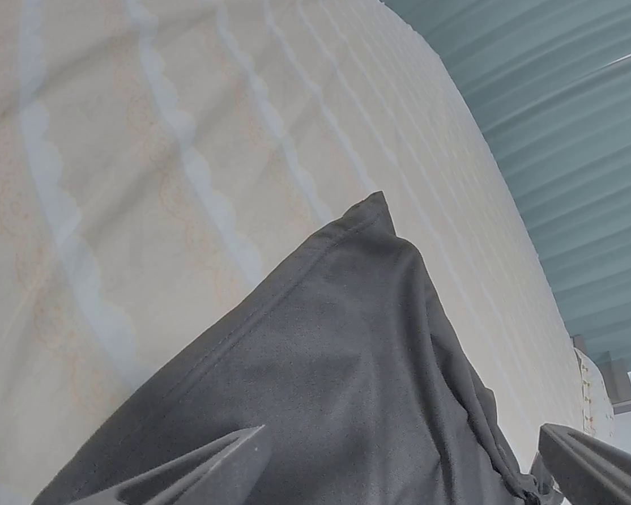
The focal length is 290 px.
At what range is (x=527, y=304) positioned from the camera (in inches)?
21.73

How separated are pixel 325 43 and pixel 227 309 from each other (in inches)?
13.37

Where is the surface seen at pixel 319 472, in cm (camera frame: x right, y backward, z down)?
(-0.4, -12.8, 11.1)

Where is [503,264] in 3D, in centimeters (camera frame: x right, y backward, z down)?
(37.2, -50.9, 1.7)

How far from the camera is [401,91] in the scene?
456 millimetres

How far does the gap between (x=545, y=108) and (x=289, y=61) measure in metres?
1.41

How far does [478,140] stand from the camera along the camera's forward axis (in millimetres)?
861

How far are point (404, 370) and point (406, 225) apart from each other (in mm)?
151

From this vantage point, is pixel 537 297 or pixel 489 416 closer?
pixel 489 416

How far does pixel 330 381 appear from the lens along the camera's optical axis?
15.8cm

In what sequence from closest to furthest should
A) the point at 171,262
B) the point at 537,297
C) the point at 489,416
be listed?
the point at 171,262
the point at 489,416
the point at 537,297

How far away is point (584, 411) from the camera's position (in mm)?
699

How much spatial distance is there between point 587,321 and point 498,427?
1.57 meters

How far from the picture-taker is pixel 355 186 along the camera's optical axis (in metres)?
0.26

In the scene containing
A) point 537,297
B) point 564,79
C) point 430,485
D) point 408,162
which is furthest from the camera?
point 564,79

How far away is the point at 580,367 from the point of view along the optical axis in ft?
2.96

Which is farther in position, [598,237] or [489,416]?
[598,237]

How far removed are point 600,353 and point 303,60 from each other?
1.98 metres

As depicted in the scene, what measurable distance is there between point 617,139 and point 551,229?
56.0 centimetres

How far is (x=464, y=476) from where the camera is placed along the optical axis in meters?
0.18

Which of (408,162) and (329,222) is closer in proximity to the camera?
(329,222)

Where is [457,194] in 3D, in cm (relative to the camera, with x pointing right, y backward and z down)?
(23.2, -45.0, -10.3)

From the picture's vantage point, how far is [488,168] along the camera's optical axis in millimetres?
806
